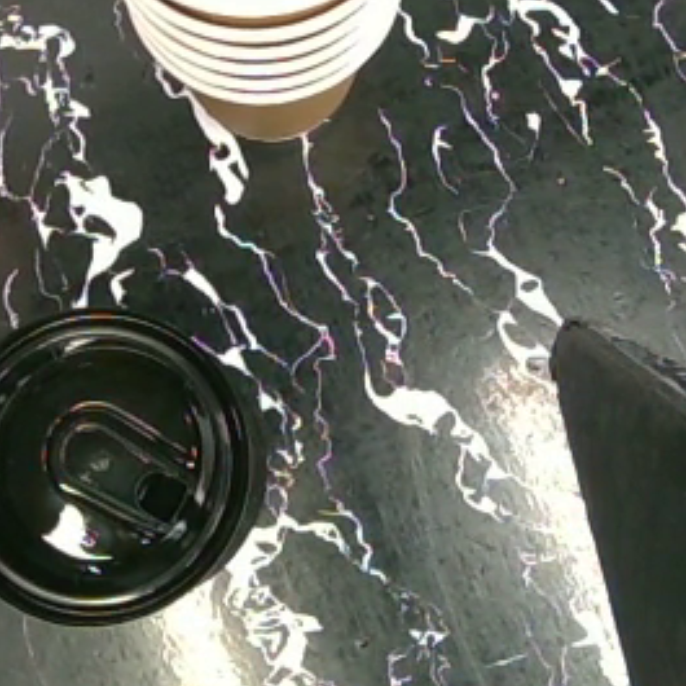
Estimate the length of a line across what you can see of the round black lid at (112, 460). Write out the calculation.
True size ≈ 8.7 cm
Endpoints: (75, 624), (145, 319)
Size in the image = sqrt((145 - 75)^2 + (624 - 319)^2) = 313 px
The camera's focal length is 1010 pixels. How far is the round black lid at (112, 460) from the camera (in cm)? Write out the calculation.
Distance = focal length * true size / size in the image = 1010 * 8.7 / 313 = 28.1 cm
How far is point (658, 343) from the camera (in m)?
0.382
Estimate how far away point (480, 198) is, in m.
0.396
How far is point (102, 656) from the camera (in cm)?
36.3
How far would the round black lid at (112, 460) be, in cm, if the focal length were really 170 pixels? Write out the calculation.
Distance = focal length * true size / size in the image = 170 * 8.7 / 313 = 4.7 cm
